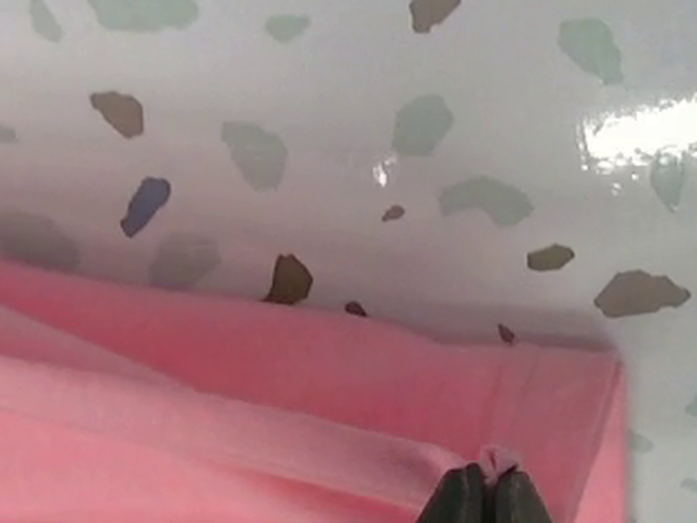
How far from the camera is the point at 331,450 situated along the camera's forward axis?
0.192 m

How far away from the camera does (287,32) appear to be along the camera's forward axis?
18.1cm

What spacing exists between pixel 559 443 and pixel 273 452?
0.066 metres

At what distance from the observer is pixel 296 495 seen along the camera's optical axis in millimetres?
203

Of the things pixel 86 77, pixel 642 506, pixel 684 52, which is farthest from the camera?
pixel 642 506

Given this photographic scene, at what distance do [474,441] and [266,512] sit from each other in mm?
52

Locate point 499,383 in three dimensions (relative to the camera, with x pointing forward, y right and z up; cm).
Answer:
(20.0, 3.5, -2.8)

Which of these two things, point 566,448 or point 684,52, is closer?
point 684,52

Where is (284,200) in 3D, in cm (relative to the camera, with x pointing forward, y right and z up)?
(19.6, -1.3, 1.3)

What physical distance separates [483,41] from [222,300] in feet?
0.265

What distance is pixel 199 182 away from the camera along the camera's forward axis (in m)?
0.197

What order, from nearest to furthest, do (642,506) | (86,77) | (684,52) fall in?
(684,52)
(86,77)
(642,506)

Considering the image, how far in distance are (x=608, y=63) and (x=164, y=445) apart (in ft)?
0.412

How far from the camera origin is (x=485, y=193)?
0.188 meters

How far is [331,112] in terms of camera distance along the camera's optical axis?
186 mm

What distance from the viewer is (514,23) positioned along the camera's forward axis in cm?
17.3

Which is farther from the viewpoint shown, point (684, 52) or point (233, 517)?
point (233, 517)

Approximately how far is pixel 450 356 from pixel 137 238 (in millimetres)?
73

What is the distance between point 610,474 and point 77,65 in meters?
0.150

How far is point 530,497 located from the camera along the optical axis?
0.122 m

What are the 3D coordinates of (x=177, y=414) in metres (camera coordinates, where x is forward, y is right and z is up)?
(0.196, -0.037, -0.033)

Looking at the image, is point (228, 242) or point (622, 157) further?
point (228, 242)

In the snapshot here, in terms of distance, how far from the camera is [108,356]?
203 millimetres
